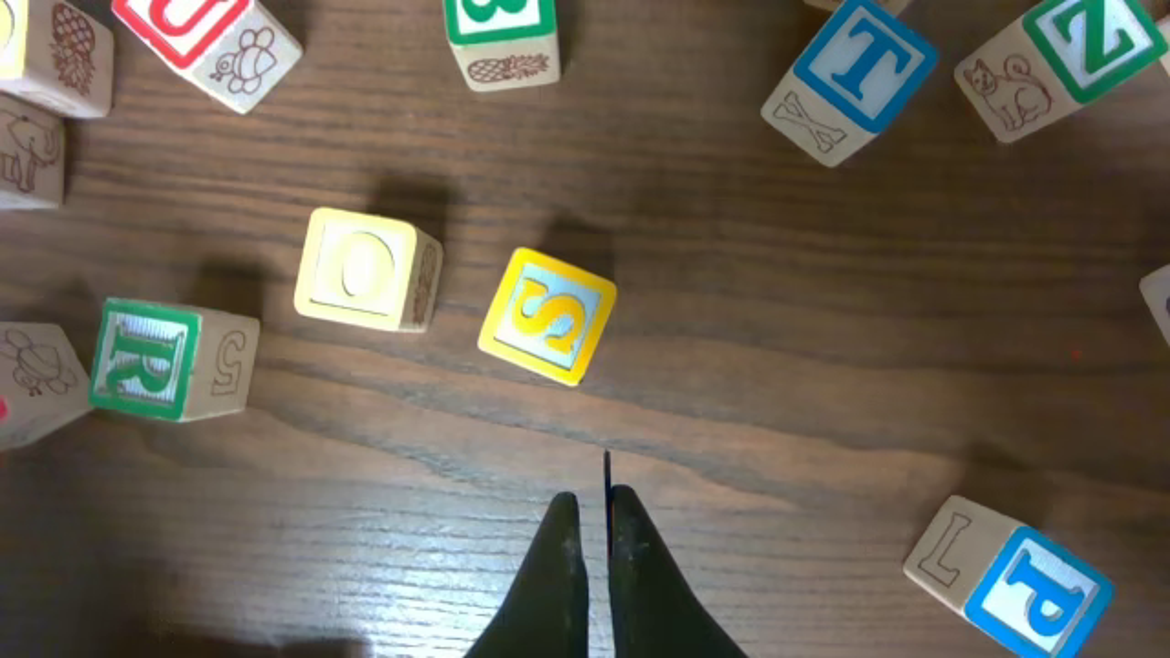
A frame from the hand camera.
For the yellow cube at (554,300), the width is 3.0 cm.
The estimated depth of the yellow cube at (554,300) from the camera is 15.8 cm.
